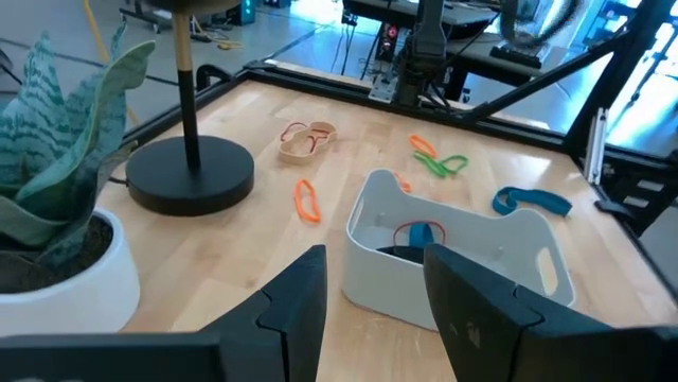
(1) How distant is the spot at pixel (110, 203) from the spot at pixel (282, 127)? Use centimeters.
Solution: 29.9cm
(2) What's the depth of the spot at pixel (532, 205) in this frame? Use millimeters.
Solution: 532mm
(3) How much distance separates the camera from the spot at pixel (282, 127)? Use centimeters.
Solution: 61.0cm
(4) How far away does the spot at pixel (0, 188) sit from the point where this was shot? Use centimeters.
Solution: 17.5cm
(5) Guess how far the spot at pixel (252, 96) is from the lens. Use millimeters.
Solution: 702mm
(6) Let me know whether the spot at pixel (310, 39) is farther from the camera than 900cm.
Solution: no
